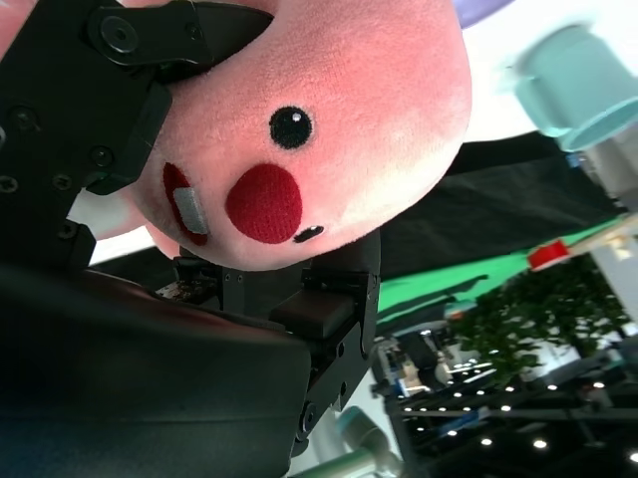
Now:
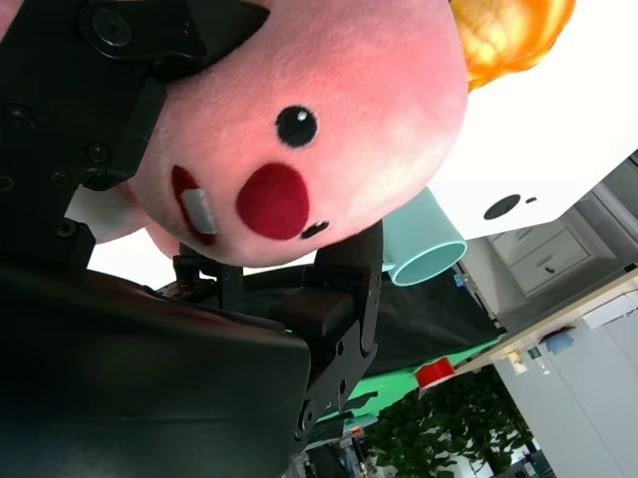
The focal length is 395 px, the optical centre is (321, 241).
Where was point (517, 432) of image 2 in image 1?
[607, 320]
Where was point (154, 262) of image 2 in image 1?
hidden
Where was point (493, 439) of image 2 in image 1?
[580, 326]
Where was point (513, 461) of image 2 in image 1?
[599, 347]
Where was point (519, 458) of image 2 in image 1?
[605, 345]
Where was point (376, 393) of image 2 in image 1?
[486, 276]
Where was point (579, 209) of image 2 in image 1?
out of view
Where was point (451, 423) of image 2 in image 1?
[535, 312]
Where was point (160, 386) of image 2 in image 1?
on the gripper
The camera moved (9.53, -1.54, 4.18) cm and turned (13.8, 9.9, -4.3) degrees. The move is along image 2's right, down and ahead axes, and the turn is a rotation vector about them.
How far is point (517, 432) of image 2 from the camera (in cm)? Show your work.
In image 1: (607, 320)
Lens distortion: small
With the camera's turn undone = (607, 320) rotated by (-13.8, -9.9, 4.3) degrees = (522, 431)
Shift in x = 522 − 517 = 5 px, too small to triangulate
Depth ≈ 443.7 cm
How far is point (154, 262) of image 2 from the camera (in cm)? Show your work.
In image 1: hidden, so can't triangulate
Depth ≈ 38.6 cm
